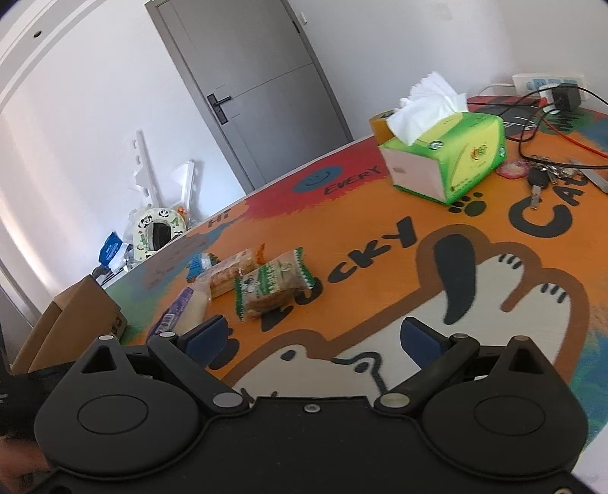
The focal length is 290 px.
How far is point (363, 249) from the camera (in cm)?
27.7
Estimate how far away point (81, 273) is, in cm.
188.4
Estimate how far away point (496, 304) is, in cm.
16.3
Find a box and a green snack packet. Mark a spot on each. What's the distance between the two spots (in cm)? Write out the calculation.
Box: pixel (452, 157), depth ≈ 24.3 cm
Green snack packet: pixel (262, 290), depth ≈ 25.6 cm
Difference in the image plane ≈ 22.2 cm
Depth difference = 25.6 - 24.3 = 1.3 cm
Distance = √(difference in the image plane² + depth difference²) = √(22.2² + 1.3²) = 22.2 cm
